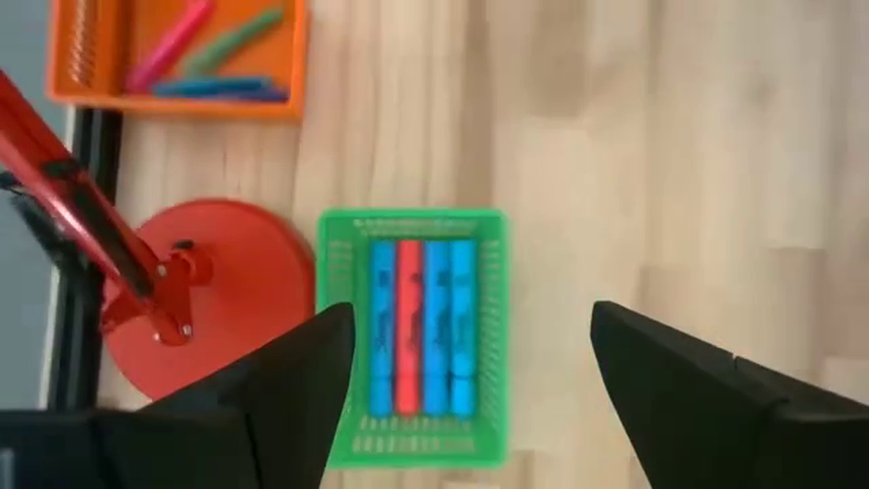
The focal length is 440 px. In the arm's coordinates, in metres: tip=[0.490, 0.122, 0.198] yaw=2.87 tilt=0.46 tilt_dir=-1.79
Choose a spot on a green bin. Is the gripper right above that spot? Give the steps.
Green bin: at (490, 338)
Where the gripper would land: (462, 307)
Error right in the picture: about 0.018 m
Error up in the picture: about -0.019 m
Picture right, in the arm's axes = (cos(yaw), sin(yaw)) = (cos(2.87), sin(2.87)) = (-0.963, 0.268)
Picture up, in the arm's axes = (-sin(yaw), cos(yaw)) = (-0.268, -0.963)
Move = error right * picture right + error up * picture up = 0.018 * (-0.963, 0.268) + (-0.019) * (-0.268, -0.963) = (-0.012, 0.023) m
Target = tip + move = (0.490, 0.122) + (-0.012, 0.023) = (0.478, 0.145) m
Length of the move = sqrt((-0.012)^2 + 0.023^2) = 0.026 m
Lined up (within 0.02 m)? 0.026 >= 0.02, so no
